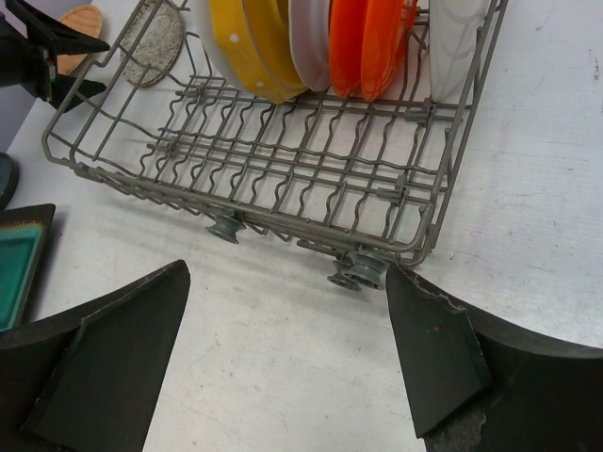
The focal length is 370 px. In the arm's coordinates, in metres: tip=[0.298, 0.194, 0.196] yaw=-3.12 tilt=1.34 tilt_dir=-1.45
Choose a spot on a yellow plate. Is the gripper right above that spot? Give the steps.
Yellow plate: at (233, 38)
Where the gripper would land: (378, 338)
Offset right in the image ≈ -0.068 m
Offset up in the image ≈ 0.215 m
Image right, in the arm's axes = (cos(yaw), sin(yaw)) = (cos(-3.12), sin(-3.12)) = (-1.000, -0.022)
Image up, in the arm's axes = (-sin(yaw), cos(yaw)) = (0.022, -1.000)
Move = offset right × image right + offset up × image up = -0.068 × (-1.000, -0.022) + 0.215 × (0.022, -1.000) = (0.073, -0.214) m
New position = tip + move = (0.298, 0.194) + (0.073, -0.214) = (0.371, -0.020) m
Length of the move = √(0.073² + (-0.214)²) = 0.226 m
Lined up (within 0.02 m)? 0.226 ≥ 0.02, so no
